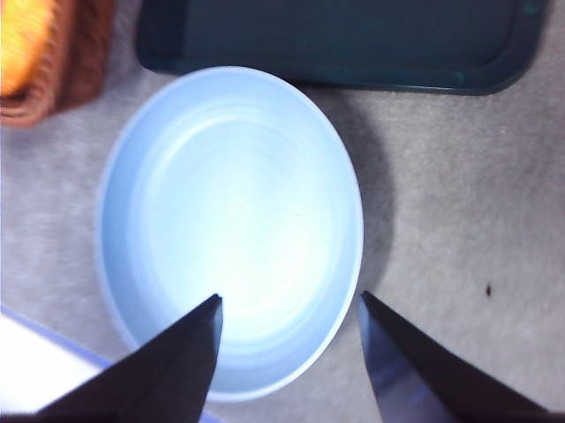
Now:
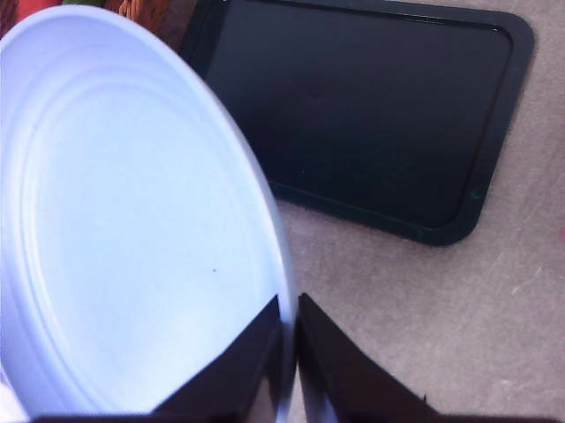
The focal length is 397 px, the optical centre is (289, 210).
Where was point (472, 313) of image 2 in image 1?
[544, 170]
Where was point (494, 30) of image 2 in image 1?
out of view
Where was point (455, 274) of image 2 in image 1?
[515, 124]
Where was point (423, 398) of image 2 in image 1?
[486, 291]
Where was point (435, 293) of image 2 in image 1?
[490, 155]
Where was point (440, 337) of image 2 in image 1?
[501, 209]
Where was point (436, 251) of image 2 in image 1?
[486, 100]
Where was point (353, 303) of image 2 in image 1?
[384, 189]
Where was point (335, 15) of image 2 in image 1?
out of view
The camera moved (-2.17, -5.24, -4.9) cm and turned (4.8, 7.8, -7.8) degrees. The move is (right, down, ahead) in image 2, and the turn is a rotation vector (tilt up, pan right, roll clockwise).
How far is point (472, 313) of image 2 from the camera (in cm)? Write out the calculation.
In image 1: (544, 170)
Lens distortion: small
Without the rotation = (544, 170) rotated by (-4.8, -7.8, 7.8) degrees = (474, 234)
Shift in y = 234 − 313 = -79 px
Pixels from centre = 234 − 210 = 24 px
Depth = (focal length × move down − pixels from centre × move ahead) ÷ shift = (397 × (-5.24) − 24 × (-4.9)) ÷ (-79) = (-2080.28 − (-117.6)) ÷ (-79) = -1962.68 ÷ (-79) = 24.8 cm
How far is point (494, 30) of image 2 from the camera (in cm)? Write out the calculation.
In image 1: out of view, so can't triangulate
Depth by eye ≈ 26.7 cm
